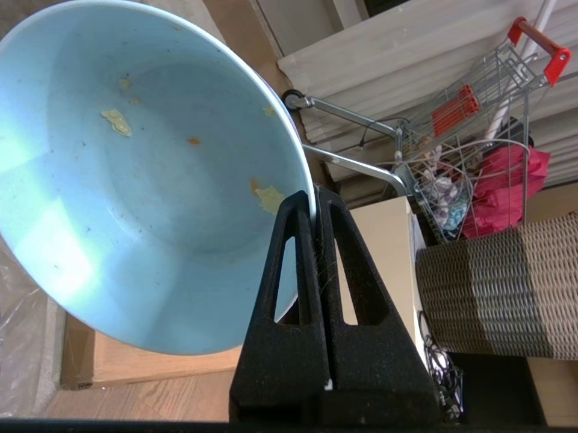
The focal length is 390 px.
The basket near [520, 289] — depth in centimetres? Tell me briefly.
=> Approximately 82.9 cm.
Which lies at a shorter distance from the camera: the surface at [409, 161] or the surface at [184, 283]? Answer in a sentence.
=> That would be the surface at [184, 283].
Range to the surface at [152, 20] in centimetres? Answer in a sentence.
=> It's about 10.6 cm away.
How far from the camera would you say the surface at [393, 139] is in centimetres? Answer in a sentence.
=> Its depth is about 137.6 cm.
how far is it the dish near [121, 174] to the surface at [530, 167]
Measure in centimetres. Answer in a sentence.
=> They're about 120.5 cm apart.
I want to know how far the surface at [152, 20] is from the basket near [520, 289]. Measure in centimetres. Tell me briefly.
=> ~92.2 cm
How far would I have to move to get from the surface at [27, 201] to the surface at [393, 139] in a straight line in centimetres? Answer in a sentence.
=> That's roughly 134.5 cm.
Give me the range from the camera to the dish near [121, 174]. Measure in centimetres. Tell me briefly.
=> 16.4 cm.
